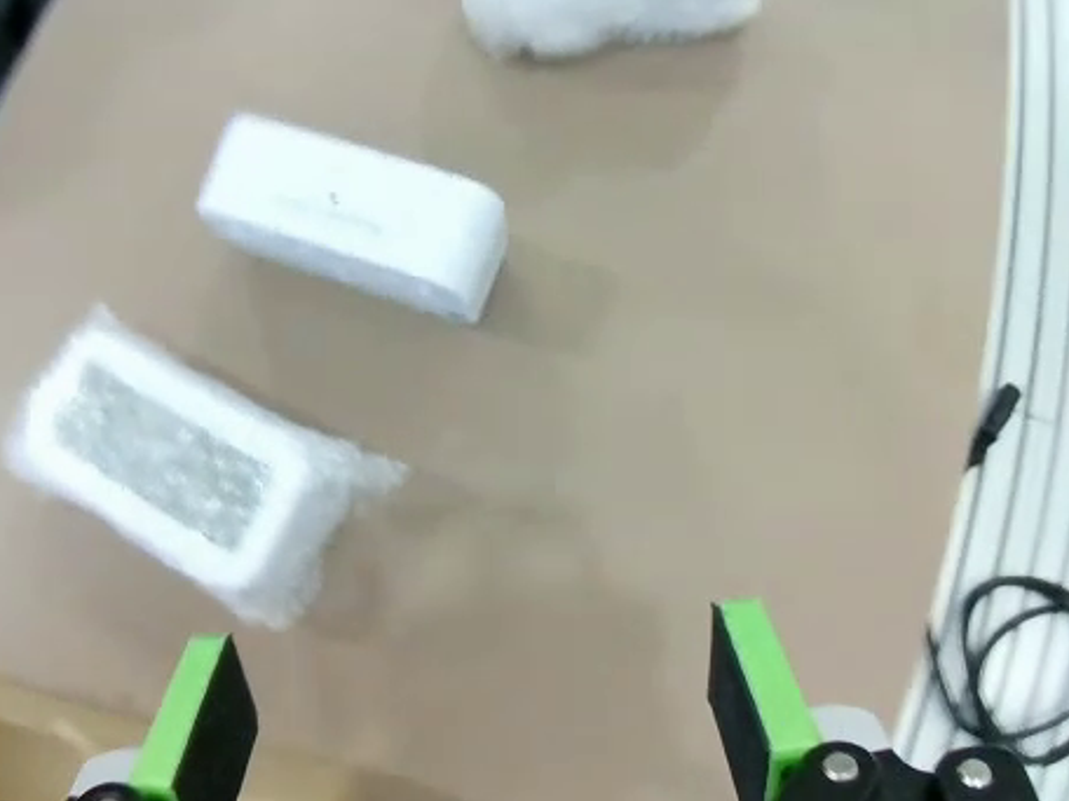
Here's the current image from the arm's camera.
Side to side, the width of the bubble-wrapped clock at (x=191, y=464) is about 8.1 centimeters.
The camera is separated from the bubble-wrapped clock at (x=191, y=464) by 35.8 centimeters.
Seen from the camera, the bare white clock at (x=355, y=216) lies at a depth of 35.3 centimeters.
